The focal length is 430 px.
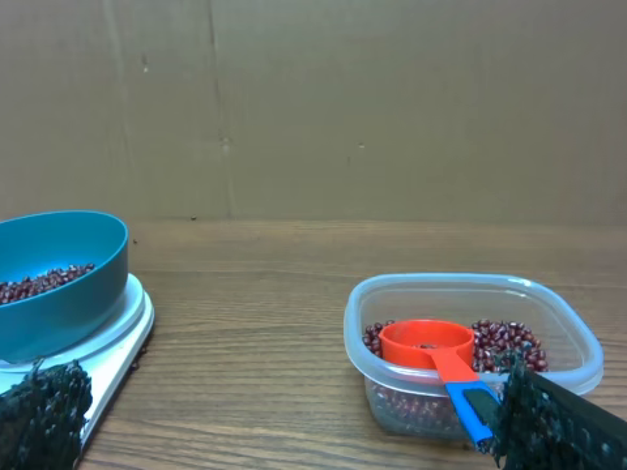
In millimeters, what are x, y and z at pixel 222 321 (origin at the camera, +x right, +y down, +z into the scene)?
(-90, 86, 418)

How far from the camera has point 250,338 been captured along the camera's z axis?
39.4 cm

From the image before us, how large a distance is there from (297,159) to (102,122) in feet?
0.939

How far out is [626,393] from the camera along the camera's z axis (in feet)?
1.078

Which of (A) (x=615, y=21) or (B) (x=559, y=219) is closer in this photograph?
(A) (x=615, y=21)

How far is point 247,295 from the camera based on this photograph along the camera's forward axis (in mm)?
458

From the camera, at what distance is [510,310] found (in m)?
0.343

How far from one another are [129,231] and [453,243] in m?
0.456

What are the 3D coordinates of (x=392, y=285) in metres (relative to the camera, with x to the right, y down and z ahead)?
(0.063, 0.040, 0.346)

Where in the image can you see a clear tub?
(563,320)

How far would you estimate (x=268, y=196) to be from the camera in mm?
627

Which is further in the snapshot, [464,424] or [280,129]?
[280,129]

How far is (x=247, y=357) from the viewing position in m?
0.372

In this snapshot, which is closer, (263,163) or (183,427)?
(183,427)

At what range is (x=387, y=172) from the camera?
598 mm

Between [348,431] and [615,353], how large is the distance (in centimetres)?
24.6

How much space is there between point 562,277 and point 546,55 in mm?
270

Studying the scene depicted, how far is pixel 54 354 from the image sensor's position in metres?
0.318
